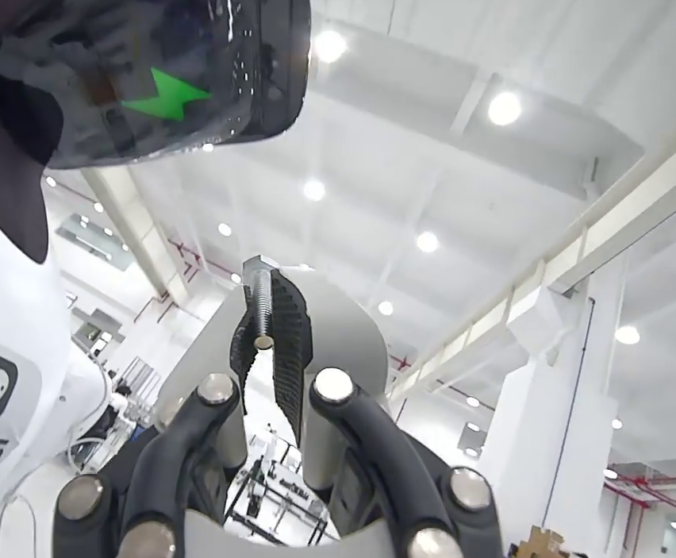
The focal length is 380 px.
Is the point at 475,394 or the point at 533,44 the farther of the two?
the point at 475,394

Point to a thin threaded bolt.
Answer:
[262, 306]

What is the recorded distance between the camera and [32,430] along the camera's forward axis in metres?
0.205

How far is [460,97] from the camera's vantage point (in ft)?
14.298

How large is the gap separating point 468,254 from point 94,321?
23.868ft

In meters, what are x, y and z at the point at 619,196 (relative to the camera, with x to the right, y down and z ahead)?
(2.786, -0.822, 4.021)

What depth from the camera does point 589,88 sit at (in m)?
3.657

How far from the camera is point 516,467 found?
14.753 feet

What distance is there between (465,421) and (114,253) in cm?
823.6

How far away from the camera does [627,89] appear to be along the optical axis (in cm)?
350.4

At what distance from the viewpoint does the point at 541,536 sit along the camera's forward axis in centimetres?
436.8

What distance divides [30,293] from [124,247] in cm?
882.0

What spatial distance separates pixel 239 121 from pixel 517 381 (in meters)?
5.619

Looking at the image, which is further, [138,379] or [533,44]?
[138,379]

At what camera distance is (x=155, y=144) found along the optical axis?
0.279m

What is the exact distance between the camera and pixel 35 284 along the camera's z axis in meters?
0.204

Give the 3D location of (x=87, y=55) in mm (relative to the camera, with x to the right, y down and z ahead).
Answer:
(-156, -139, 221)

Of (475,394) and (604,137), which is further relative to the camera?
(475,394)
